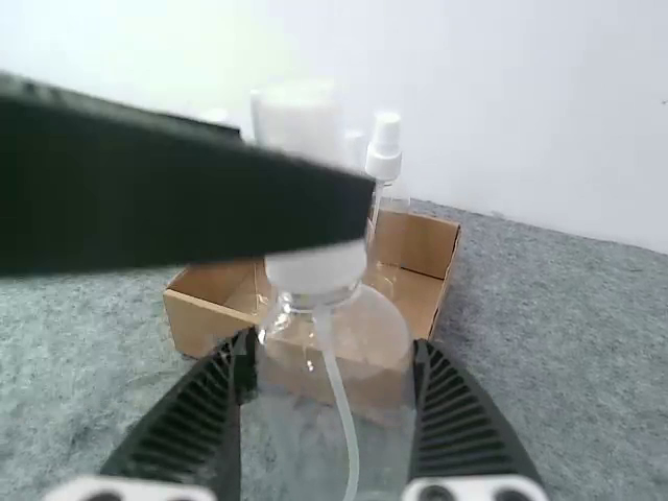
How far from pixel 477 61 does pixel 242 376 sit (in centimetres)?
39.3

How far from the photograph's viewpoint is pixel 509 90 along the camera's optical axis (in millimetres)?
423

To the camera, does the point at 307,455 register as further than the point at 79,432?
No

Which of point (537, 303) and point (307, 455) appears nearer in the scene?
point (307, 455)

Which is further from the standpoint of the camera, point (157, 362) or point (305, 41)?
point (305, 41)

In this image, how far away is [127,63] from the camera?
0.54 meters

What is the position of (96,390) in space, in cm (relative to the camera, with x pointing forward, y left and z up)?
(27.4, 14.3, -8.1)

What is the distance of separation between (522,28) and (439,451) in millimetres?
401

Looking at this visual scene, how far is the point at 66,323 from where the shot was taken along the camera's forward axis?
31.7 cm

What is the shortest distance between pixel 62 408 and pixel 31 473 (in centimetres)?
3.8

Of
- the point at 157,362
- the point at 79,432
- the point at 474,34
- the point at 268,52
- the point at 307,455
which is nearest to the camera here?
the point at 307,455

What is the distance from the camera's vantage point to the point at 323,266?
0.10 metres

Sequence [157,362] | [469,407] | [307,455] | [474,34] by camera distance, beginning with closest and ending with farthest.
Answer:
[469,407] < [307,455] < [157,362] < [474,34]

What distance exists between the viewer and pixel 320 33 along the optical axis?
0.45 meters

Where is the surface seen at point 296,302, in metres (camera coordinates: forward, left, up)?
(0.110, 0.011, -0.012)

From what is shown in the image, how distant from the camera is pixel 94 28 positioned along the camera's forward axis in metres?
0.53

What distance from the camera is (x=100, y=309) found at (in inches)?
12.92

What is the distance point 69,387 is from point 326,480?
8.33 inches

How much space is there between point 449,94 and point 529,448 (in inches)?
12.41

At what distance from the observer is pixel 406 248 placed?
1.259 feet

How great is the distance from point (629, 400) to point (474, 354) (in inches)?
3.65

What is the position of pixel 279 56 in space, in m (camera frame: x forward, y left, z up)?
(0.469, 0.064, 0.193)

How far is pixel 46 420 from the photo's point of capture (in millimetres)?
258
